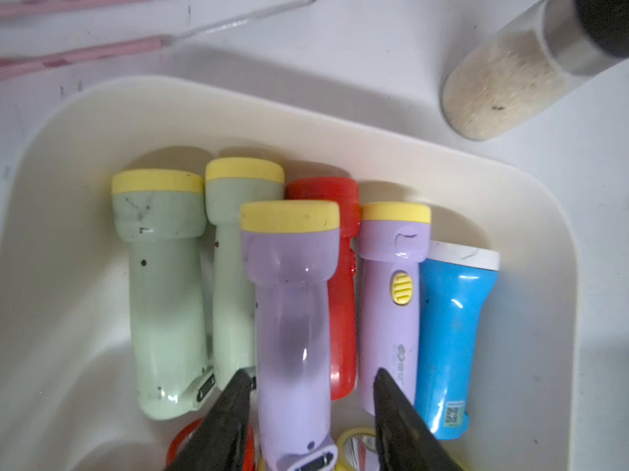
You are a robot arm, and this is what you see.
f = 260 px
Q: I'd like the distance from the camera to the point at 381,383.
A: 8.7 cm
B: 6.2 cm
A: A
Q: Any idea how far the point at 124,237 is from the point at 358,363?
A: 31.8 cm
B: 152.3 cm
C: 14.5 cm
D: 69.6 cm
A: C
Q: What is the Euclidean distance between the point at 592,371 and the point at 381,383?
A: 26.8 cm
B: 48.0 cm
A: A
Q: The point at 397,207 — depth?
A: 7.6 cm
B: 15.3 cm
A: B
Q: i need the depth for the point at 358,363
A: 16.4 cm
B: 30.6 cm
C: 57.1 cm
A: A
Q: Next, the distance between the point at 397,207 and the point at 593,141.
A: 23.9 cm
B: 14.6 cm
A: A
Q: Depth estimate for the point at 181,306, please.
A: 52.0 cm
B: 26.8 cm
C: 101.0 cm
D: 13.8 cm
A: D
